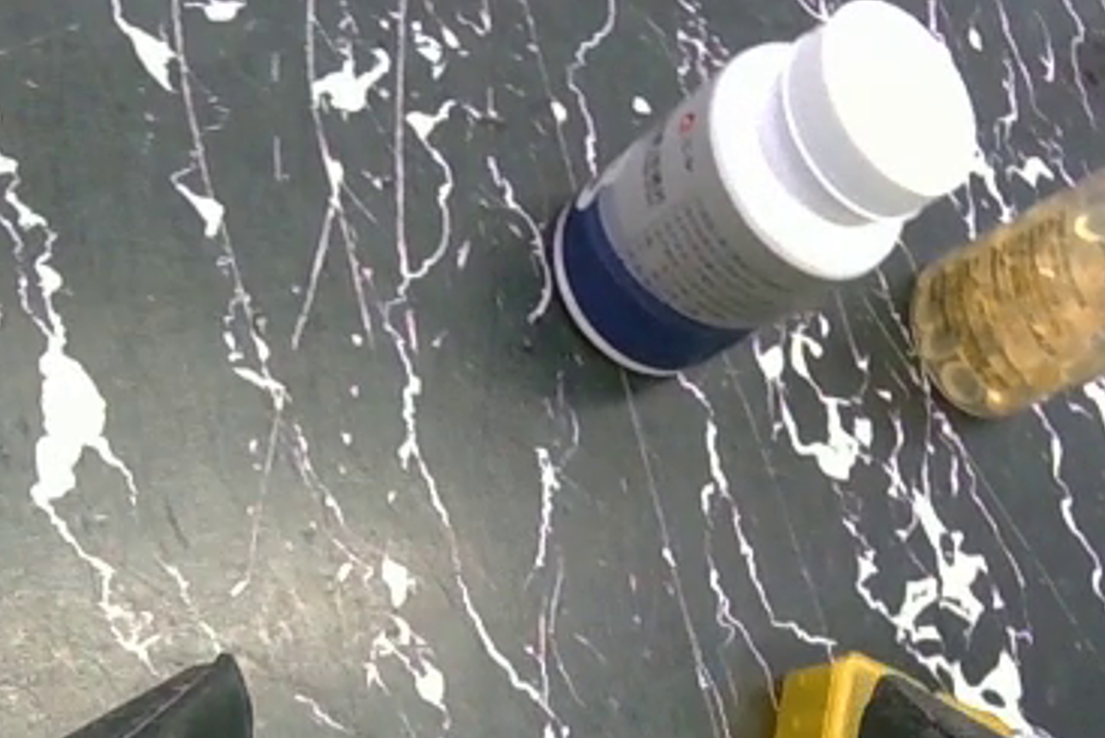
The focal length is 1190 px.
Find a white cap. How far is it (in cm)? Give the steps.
Location: (877, 106)
Edges: (826, 24), (933, 198)
Size in the image = √((933 − 826)² + (198 − 24)²) = 204 px
Physical size ≈ 3.7 cm
Distance = focal length × physical size / size in the image = 1190 × 3.7 / 204 = 21.6 cm
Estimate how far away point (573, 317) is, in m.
0.275
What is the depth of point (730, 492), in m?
0.290
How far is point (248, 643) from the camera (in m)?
0.220
